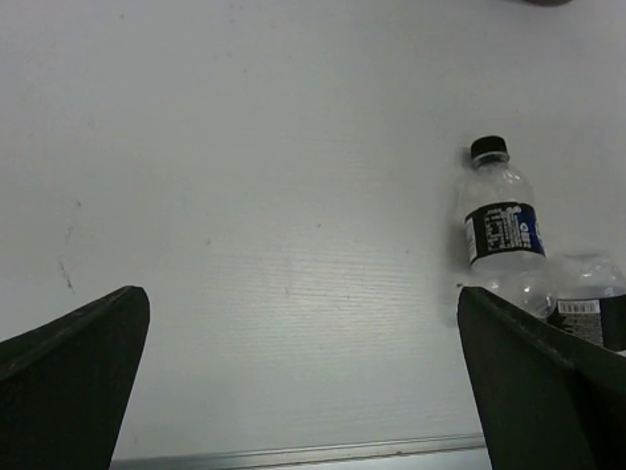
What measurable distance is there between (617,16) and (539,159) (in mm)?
210

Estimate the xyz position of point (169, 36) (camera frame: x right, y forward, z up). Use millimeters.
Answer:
(-112, 405, 154)

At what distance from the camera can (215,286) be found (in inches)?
14.60

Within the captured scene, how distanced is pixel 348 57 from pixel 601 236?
0.281 metres

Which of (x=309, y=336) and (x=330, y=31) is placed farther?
(x=330, y=31)

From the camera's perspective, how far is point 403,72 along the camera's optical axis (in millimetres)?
453

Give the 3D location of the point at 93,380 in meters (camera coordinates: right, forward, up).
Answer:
(-0.049, 0.116, -0.033)

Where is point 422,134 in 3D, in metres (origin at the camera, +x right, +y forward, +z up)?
(0.094, 0.443, 0.086)

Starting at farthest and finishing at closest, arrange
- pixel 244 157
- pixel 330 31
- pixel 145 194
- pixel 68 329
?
1. pixel 330 31
2. pixel 244 157
3. pixel 145 194
4. pixel 68 329

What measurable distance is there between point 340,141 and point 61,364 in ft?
1.124

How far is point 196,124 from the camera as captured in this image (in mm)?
394

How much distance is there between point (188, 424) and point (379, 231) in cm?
19.9

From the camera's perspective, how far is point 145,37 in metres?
0.399

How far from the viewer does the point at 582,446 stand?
7.9 centimetres

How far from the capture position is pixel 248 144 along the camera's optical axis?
15.79 inches

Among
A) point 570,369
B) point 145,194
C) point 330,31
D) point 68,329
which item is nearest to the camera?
point 570,369

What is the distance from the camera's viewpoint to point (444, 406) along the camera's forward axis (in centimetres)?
39.5

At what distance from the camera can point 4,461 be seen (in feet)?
0.277

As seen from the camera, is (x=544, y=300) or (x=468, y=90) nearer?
(x=544, y=300)

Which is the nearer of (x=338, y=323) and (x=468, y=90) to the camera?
(x=338, y=323)

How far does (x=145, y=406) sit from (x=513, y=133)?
1.249 ft

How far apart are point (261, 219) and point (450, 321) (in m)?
0.170

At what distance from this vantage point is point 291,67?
42.6 cm
